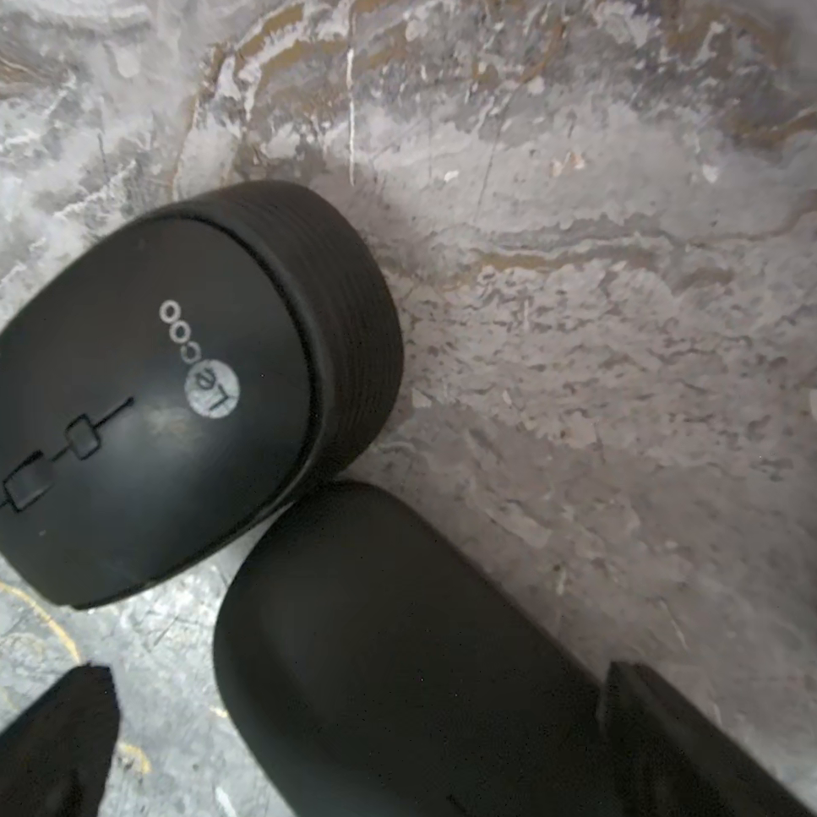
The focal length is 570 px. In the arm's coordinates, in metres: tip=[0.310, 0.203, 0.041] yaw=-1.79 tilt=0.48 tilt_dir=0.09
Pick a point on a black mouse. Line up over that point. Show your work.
Black mouse: pixel (189, 380)
Where the gripper would land: (371, 681)
Offset right in the picture: about -0.031 m
Offset up in the picture: about 0.050 m
Picture right, in the arm's axes = (cos(yaw), sin(yaw)) = (cos(-1.79), sin(-1.79)) = (-0.217, -0.976)
Picture up, in the arm's axes = (-sin(yaw), cos(yaw)) = (0.976, -0.217)
Move = offset right * picture right + offset up * picture up = -0.031 * (-0.217, -0.976) + 0.050 * (0.976, -0.217) = (0.056, 0.019) m
New position = tip + move = (0.310, 0.203) + (0.056, 0.019) = (0.366, 0.222) m
Length of the move = sqrt(0.056^2 + 0.019^2) = 0.059 m
Lined up before the move (within 0.02 m)? 0.059 >= 0.02, so no
